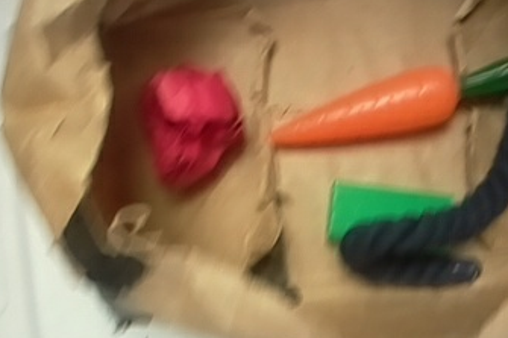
Looking at this picture, how long is the orange carrot (metres)?
0.097m.
Does the orange carrot surpass 0.01m in width?
Yes.
Quick check: how far is the red cloth ball @ (191, 109) from the orange carrot @ (410, 102) (metres)?
0.109m.
